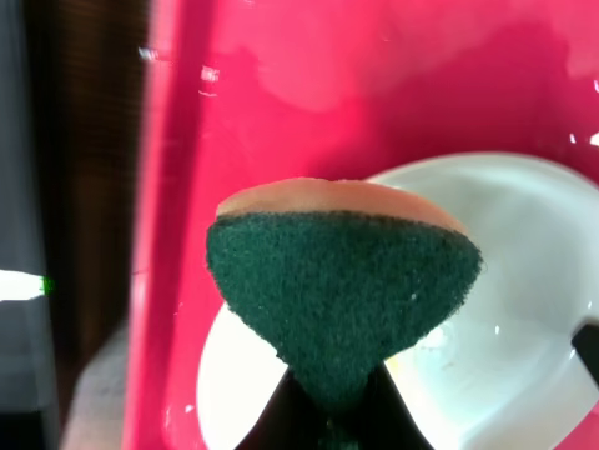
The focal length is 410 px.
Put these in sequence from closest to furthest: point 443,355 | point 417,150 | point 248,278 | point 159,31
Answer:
point 248,278
point 159,31
point 417,150
point 443,355

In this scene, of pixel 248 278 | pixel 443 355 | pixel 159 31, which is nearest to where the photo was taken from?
pixel 248 278

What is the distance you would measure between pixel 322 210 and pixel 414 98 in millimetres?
87

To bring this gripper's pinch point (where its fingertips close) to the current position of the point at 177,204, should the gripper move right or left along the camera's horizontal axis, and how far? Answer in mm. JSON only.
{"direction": "left", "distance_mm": 49}

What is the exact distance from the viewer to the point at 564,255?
165mm

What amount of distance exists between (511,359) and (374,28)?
0.160 meters

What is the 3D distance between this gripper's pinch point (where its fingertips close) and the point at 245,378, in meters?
0.083

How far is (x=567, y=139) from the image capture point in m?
0.147

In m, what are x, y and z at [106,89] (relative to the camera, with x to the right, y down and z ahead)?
(-0.058, -0.041, 0.128)

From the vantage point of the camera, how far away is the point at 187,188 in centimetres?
14.0

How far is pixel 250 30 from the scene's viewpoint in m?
0.124

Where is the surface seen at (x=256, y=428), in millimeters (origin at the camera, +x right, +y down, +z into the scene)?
(-7, 32, 65)

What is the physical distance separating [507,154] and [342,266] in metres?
0.113

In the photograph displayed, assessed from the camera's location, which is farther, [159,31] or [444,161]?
[444,161]

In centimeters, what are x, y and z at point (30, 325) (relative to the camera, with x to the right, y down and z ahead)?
(-9.7, 3.6, 15.6)

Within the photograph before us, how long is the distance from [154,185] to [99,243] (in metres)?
0.035

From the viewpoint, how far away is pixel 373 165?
0.475ft

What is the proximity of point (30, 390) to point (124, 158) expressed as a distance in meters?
0.103

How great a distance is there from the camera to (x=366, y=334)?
0.071 meters

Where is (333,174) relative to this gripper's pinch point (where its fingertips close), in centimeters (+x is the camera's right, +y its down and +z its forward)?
(0.4, -5.2, 5.0)

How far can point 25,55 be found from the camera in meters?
0.122

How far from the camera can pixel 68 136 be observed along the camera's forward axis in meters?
0.132

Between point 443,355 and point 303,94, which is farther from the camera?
point 443,355

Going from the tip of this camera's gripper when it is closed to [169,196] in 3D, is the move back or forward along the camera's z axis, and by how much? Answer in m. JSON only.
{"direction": "forward", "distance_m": 0.040}

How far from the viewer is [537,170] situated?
148mm

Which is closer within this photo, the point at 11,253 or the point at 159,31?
the point at 159,31

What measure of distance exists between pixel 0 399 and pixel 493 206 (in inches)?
8.05
